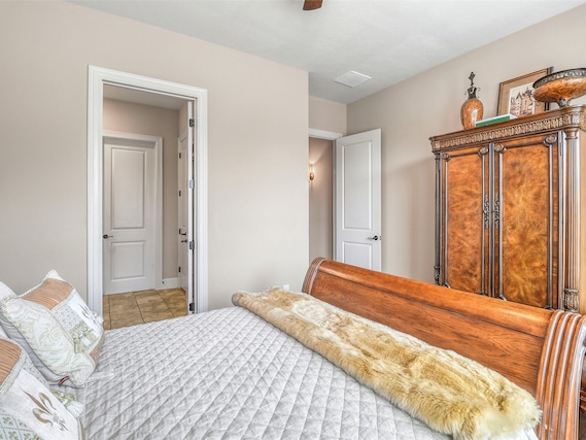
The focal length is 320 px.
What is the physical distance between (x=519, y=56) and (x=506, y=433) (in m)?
3.12

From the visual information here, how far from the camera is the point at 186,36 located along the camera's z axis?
293 cm

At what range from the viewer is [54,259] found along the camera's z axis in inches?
95.6

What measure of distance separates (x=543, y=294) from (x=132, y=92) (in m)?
4.83

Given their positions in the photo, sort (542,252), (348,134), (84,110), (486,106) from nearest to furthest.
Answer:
(542,252)
(84,110)
(486,106)
(348,134)

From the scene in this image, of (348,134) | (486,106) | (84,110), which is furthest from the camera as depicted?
(348,134)

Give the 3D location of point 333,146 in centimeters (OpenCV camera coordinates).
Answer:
(59, -108, 470)

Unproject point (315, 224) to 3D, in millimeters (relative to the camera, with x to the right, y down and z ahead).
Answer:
(374, 68, 5260)

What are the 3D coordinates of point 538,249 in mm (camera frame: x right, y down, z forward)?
(1646, 201, 2127)

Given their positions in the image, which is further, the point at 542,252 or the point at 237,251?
the point at 237,251

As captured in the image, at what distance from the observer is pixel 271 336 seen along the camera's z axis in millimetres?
1536

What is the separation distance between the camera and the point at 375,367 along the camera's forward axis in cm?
113

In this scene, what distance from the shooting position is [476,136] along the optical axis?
8.12 ft

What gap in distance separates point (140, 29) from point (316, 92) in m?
2.18

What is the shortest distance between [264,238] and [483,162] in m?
2.11

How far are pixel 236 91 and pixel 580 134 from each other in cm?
278

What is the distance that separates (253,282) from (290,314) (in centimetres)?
168

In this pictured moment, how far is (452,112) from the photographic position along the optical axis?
3.28 metres

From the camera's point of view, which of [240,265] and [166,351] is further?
[240,265]

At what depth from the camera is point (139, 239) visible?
15.9 feet

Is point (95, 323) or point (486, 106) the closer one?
point (95, 323)

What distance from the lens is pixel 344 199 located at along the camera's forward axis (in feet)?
14.4

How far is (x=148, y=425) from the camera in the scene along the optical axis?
36.2 inches
